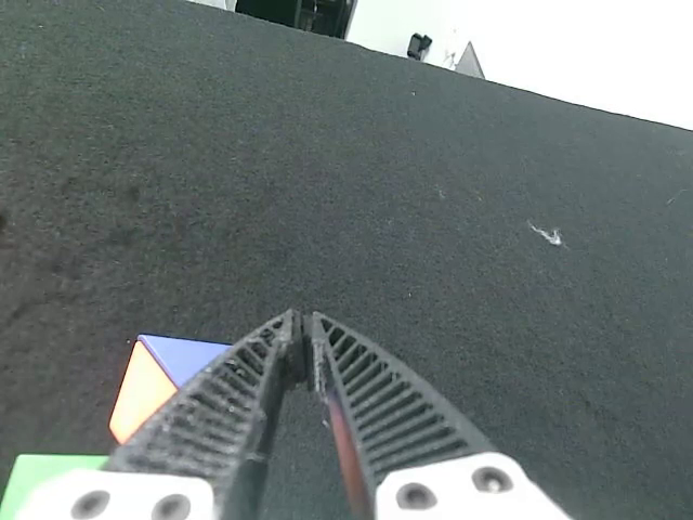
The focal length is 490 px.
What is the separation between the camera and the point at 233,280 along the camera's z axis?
220 millimetres

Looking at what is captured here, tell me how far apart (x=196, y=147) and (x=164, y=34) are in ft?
0.372

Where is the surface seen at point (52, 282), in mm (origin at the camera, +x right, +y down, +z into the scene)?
(-118, 12, 202)

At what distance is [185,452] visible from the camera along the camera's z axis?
8.7 cm

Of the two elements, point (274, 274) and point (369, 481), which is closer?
point (369, 481)

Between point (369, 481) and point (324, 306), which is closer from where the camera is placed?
point (369, 481)

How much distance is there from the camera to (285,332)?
0.412ft

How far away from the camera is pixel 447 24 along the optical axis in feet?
3.612

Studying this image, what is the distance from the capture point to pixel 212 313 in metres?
0.208

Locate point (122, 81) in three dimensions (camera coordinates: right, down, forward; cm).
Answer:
(-12.7, -9.9, 28.8)

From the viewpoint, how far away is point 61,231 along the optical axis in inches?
8.55

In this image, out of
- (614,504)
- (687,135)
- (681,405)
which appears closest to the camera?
(614,504)

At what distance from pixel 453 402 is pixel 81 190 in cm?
19.5

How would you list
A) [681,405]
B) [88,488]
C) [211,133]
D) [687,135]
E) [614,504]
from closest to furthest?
[88,488] → [614,504] → [681,405] → [211,133] → [687,135]

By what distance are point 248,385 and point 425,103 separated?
284 mm

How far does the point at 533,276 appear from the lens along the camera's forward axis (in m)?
0.261

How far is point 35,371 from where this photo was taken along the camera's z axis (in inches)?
7.09

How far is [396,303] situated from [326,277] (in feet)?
0.116

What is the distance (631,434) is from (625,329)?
2.27 inches

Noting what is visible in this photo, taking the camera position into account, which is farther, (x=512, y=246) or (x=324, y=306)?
(x=512, y=246)

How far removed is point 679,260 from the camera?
296mm

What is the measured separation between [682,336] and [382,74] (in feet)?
0.815

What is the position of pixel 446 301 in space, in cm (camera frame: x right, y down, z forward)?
(5.2, 2.4, 23.8)
